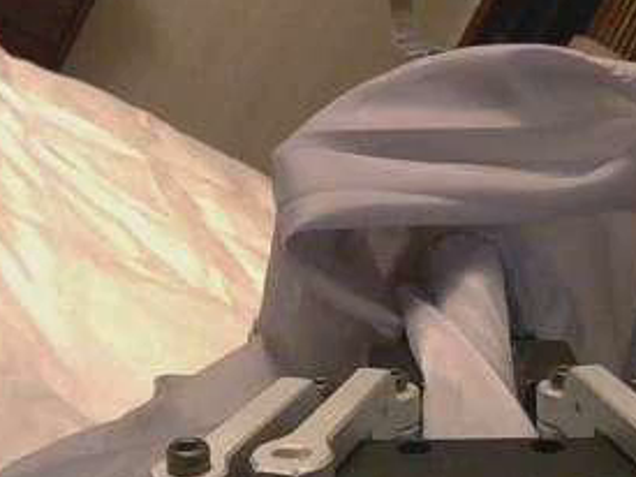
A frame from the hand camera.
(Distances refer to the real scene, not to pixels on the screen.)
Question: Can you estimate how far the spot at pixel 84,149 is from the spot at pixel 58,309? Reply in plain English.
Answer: The segment joining the spot at pixel 58,309 and the spot at pixel 84,149 has a length of 2.0 feet.

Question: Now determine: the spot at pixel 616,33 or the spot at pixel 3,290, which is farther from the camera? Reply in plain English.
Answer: Between the spot at pixel 616,33 and the spot at pixel 3,290, the greater distance from the camera belongs to the spot at pixel 616,33.

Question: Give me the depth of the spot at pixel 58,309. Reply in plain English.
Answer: From the lens, the spot at pixel 58,309 is about 2.4 feet away.

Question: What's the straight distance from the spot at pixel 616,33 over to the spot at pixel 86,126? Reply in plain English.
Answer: The segment joining the spot at pixel 616,33 and the spot at pixel 86,126 has a length of 7.6 feet.

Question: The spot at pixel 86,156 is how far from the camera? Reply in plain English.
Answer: The distance from the camera to the spot at pixel 86,156 is 4.2 feet.

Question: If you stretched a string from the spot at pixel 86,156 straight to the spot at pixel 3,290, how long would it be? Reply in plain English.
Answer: The distance of the spot at pixel 86,156 from the spot at pixel 3,290 is about 1.9 feet.

